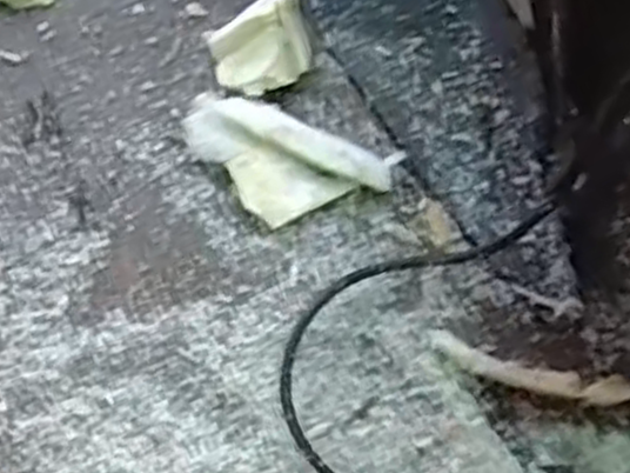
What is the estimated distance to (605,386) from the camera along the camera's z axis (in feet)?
1.660

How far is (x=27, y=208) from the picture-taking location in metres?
0.542

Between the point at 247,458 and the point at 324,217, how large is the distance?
0.143 meters

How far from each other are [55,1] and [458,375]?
0.344 m

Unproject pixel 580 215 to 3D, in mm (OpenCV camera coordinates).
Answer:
(146, -11, 526)

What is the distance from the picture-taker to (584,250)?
1.734ft

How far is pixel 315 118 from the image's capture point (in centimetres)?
56.7

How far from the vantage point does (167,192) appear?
54.9 centimetres

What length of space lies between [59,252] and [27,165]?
0.200ft

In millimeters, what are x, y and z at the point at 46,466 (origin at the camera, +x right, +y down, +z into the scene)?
(-143, 122, 489)

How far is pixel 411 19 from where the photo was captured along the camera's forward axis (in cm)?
58.5

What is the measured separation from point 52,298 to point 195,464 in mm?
125

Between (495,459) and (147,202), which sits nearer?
(495,459)

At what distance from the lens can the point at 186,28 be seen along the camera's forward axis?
1.934ft

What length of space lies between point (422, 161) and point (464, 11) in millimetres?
104

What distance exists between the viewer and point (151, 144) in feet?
1.835

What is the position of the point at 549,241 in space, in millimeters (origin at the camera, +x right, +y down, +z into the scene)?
(132, 3, 535)

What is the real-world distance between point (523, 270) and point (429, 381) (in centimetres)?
8.4

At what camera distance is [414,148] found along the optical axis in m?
0.555

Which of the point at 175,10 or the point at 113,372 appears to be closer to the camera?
the point at 113,372

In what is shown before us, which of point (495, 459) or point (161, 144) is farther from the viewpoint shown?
point (161, 144)

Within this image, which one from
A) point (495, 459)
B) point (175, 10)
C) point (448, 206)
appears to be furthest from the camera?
point (175, 10)

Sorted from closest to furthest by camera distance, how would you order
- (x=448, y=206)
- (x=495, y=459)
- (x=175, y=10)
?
(x=495, y=459)
(x=448, y=206)
(x=175, y=10)
